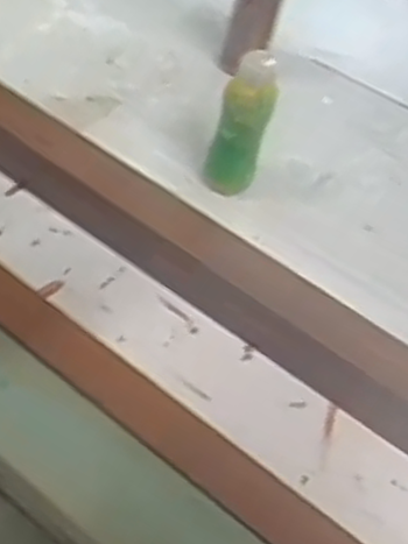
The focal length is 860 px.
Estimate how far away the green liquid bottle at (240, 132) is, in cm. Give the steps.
Opposite edges: (262, 49), (222, 195)
Physical size ≈ 16.5 cm
Size in the image = √((262 − 222)² + (195 − 49)²) = 151 px
Depth = focal length × physical size ÷ size in the image = 860 × 16.5 ÷ 151 = 94.0 cm
